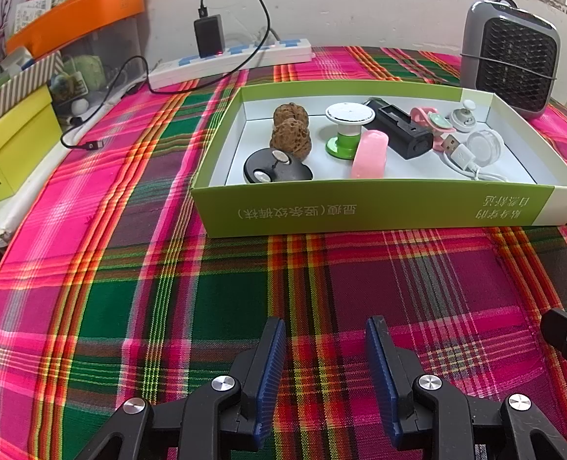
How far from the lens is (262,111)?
0.837ft

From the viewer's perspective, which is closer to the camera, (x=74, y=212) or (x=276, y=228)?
(x=276, y=228)

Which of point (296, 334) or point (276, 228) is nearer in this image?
point (296, 334)

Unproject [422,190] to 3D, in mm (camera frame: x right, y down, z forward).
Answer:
(66, -20, 133)

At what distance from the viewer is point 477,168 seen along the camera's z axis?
0.620ft

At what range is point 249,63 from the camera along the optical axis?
1.308ft

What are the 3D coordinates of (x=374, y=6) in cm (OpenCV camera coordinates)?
(15.5, -43.7, 44.7)

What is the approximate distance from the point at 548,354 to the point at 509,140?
0.635 ft

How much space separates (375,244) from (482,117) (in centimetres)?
20.4

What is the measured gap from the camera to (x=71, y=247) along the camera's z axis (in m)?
0.183

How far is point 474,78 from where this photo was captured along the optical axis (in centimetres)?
24.5

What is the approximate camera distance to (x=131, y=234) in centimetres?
18.2

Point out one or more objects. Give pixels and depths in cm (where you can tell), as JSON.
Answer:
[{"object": "white power strip", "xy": [232, 61], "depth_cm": 39.3}, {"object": "white USB cable", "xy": [464, 158]}, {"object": "black block", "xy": [399, 126], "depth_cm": 19.9}, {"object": "pink clip", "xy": [371, 154], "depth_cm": 16.9}, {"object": "orange tray", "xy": [79, 16]}]

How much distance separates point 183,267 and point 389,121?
0.175m

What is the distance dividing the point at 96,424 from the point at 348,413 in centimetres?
11.7

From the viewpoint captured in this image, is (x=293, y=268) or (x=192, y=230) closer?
(x=293, y=268)

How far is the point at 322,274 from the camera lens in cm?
14.5

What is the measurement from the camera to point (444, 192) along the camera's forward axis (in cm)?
13.3
